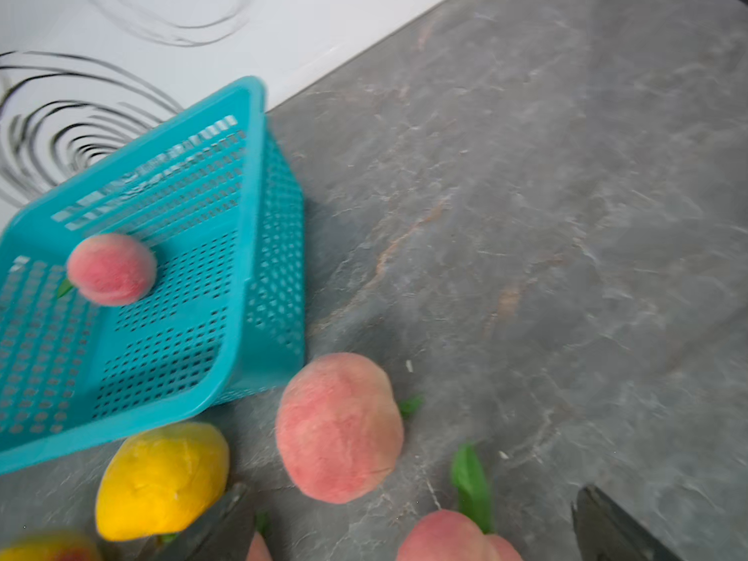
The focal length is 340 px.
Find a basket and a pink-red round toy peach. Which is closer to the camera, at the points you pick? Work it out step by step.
Basket: pixel (68, 374), depth ~ 35.9 cm
Pink-red round toy peach: pixel (338, 418), depth ~ 18.4 cm
Compare the depths: 18.4 < 35.9
Closer to the camera: pink-red round toy peach
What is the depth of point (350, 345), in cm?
27.4
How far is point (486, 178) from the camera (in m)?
0.289
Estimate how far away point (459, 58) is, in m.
0.363
